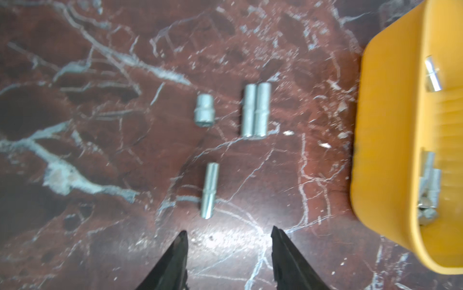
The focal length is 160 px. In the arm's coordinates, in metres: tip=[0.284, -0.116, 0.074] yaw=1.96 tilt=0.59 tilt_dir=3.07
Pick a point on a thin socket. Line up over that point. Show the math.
Thin socket: at (209, 189)
Where the gripper would land: (214, 207)
Offset right in the picture ≈ -0.005 m
Offset up in the picture ≈ 0.015 m
Picture right, in the arm's axes = (cos(yaw), sin(yaw)) = (cos(1.96), sin(1.96)) = (-0.379, 0.925)
Picture up, in the arm's axes = (-sin(yaw), cos(yaw)) = (-0.925, -0.379)
Move = offset right × picture right + offset up × picture up = -0.005 × (-0.379, 0.925) + 0.015 × (-0.925, -0.379) = (-0.012, -0.010) m
New position = tip + move = (0.284, -0.116) + (-0.012, -0.010) = (0.272, -0.126) m
Distance to move = √((-0.012)² + (-0.010)²) = 0.016 m
Lined up before moving (within 0.02 m)? 0.016 < 0.02, so yes
